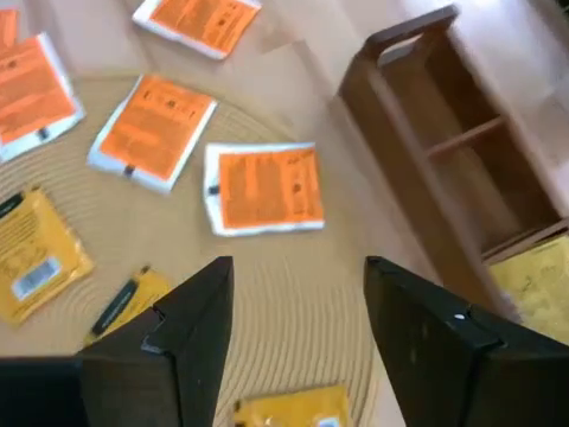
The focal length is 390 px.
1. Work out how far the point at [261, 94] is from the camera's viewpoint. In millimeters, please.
300 mm
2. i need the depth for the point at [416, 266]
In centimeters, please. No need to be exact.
28 cm
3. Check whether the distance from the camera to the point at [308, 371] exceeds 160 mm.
yes
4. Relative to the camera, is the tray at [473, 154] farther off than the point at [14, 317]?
yes
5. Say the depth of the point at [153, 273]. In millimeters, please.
259 mm
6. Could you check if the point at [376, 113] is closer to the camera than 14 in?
yes
